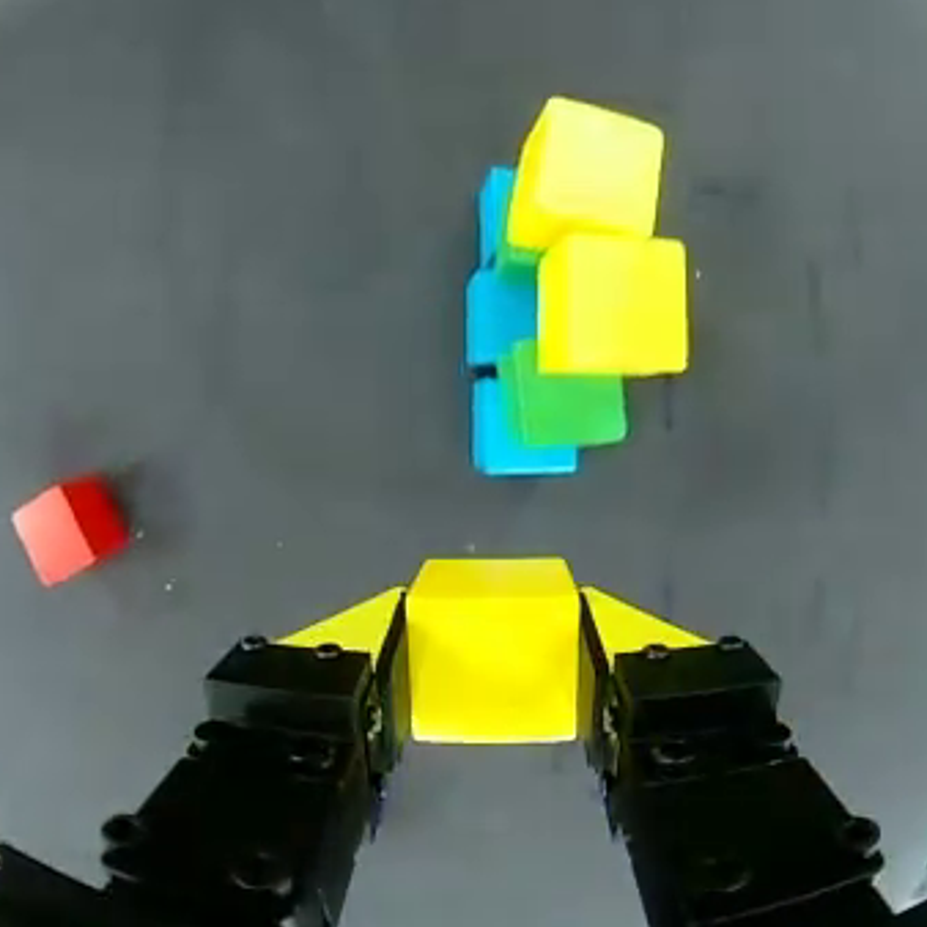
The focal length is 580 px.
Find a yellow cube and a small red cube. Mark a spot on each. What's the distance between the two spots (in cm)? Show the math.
Yellow cube: at (610, 289), depth ~ 12.7 cm
Small red cube: at (72, 527), depth ~ 15.3 cm
Gap across the image ~ 18.7 cm
Depth gap = 15.3 - 12.7 = 2.6 cm
Straight-line distance = sqrt(gap across the image**2 + depth gap**2) = sqrt(18.7**2 + 2.6**2) = 18.9 cm
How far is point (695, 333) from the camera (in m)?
0.227
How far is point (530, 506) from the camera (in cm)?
21.3
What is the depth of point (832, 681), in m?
0.239
